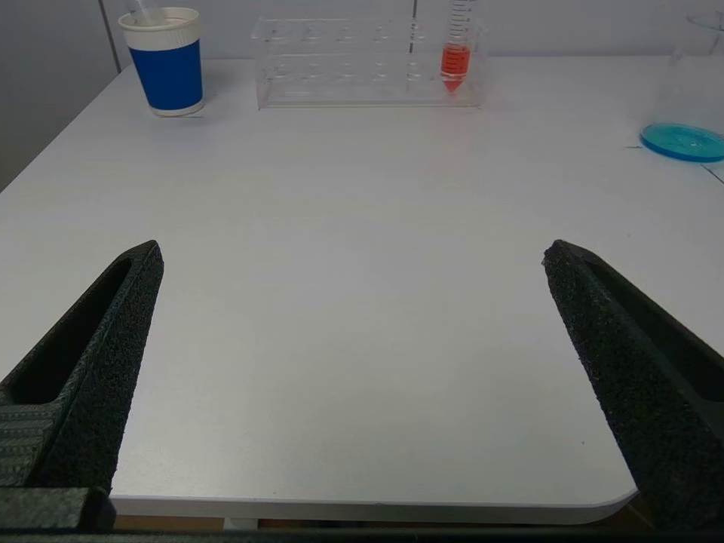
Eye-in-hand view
* **distance camera to the spot at column 328, row 472 (cm):** 21.8
* **distance from camera to the spot at column 493, row 253 (cm):** 34.0
* **d_depth(the spot at column 250, row 165, the spot at column 85, row 222) (cm):** 6.9
* **d(the spot at column 328, row 472, the spot at column 250, row 165) (cm):** 28.7
* **the spot at column 27, row 417 camera depth (cm):** 6.7
* **estimated depth of the spot at column 112, row 192 (cm):** 38.5
* **the spot at column 407, row 498 observed depth (cm):** 21.1
